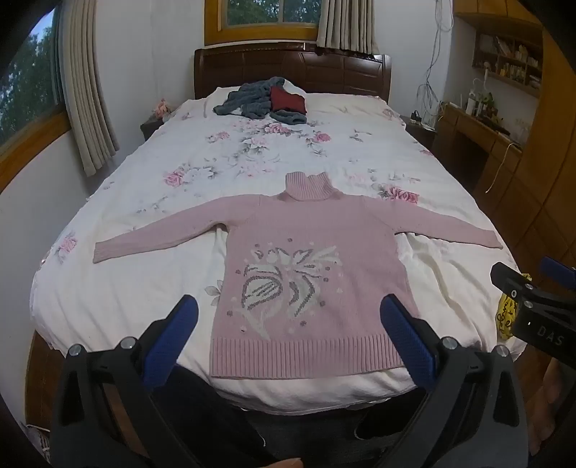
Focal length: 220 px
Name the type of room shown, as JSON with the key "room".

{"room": "bedroom"}

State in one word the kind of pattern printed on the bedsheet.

Floral

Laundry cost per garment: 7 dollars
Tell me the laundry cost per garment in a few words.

7 dollars

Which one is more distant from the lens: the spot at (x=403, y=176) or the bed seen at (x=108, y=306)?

the spot at (x=403, y=176)

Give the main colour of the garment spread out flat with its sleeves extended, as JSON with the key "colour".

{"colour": "pink"}

